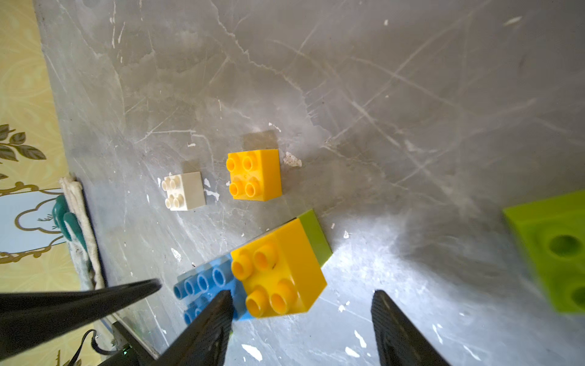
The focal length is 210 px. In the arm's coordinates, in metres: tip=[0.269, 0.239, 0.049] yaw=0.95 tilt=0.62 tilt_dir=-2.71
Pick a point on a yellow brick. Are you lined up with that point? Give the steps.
Yellow brick: at (275, 264)
Spot straight below the gripper: (300, 301)
Gap right in the picture ≈ -0.009 m
Gap up in the picture ≈ 0.017 m
Picture right, in the arm's axes = (cos(yaw), sin(yaw)) = (cos(0.95), sin(0.95)) = (0.582, 0.813)
Picture up, in the arm's axes = (-sin(yaw), cos(yaw)) = (-0.813, 0.582)
Move = gap right · picture right + gap up · picture up = -0.009 · (0.582, 0.813) + 0.017 · (-0.813, 0.582) = (-0.019, 0.003) m
Target = tip + move = (0.269, 0.239) + (-0.019, 0.003) = (0.250, 0.242) m
Distance to move = √((-0.019)² + 0.003²) = 0.019 m
Lined up (within 0.02 m)? 0.019 < 0.02, so yes
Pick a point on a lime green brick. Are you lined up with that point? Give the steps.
Lime green brick: at (309, 221)
Spot straight below the gripper: (300, 301)
Gap right in the picture ≈ -0.015 m (measured parallel to the ground, though from here the point appears right of the landing spot)
Gap up in the picture ≈ 0.023 m
Picture right, in the arm's axes = (cos(yaw), sin(yaw)) = (cos(0.95), sin(0.95)) = (0.582, 0.813)
Picture up, in the arm's axes = (-sin(yaw), cos(yaw)) = (-0.813, 0.582)
Move = gap right · picture right + gap up · picture up = -0.015 · (0.582, 0.813) + 0.023 · (-0.813, 0.582) = (-0.027, 0.001) m
Target = tip + move = (0.269, 0.239) + (-0.027, 0.001) = (0.242, 0.240) m
Distance to move = √((-0.027)² + 0.001²) = 0.027 m
Lined up (within 0.02 m)? 0.027 ≥ 0.02, so no
